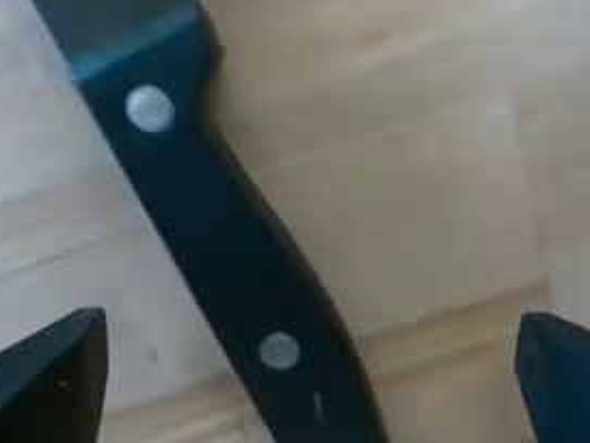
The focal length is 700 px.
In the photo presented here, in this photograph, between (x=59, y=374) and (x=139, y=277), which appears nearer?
(x=59, y=374)

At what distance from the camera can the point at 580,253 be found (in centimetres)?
11.7

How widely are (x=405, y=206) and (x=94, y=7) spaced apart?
5.5cm

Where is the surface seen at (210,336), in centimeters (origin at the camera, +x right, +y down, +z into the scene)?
(-1.4, 1.9, 11.5)

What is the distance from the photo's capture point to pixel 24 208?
0.346ft

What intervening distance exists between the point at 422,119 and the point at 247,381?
1.89 inches

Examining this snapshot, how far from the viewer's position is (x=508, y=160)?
111 mm

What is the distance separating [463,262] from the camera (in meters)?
0.115

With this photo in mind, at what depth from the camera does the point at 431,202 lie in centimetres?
11.2

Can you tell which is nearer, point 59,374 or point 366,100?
point 59,374

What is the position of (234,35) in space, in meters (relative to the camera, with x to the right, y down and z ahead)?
(-0.009, -0.027, 0.102)

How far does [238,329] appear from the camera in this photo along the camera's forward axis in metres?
0.105

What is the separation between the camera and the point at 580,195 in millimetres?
114

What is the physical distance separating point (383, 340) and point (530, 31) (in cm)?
5.3

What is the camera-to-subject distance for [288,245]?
105 mm

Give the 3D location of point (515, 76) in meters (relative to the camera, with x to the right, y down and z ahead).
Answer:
(0.033, -0.022, 0.107)

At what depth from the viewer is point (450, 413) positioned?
0.404 ft

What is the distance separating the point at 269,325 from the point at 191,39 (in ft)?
0.140

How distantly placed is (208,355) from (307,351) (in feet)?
0.062
